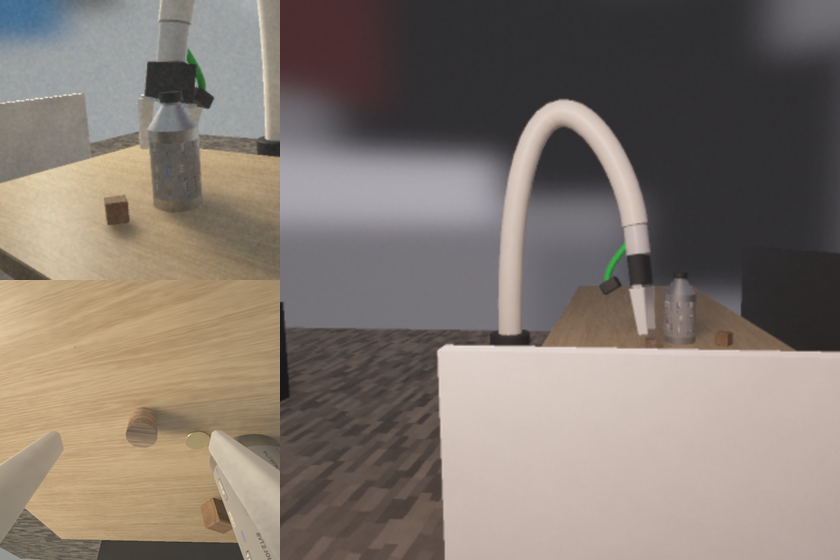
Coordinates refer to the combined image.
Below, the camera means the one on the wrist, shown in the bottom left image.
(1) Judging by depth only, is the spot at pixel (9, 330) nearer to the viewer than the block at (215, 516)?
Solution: yes
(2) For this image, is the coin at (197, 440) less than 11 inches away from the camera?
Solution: yes
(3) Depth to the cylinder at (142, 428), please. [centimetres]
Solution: 11.8 centimetres
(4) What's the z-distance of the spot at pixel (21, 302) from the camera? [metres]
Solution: 0.099 metres
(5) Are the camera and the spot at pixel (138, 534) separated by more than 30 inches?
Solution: no
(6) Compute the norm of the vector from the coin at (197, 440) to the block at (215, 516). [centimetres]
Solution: 11.1 centimetres
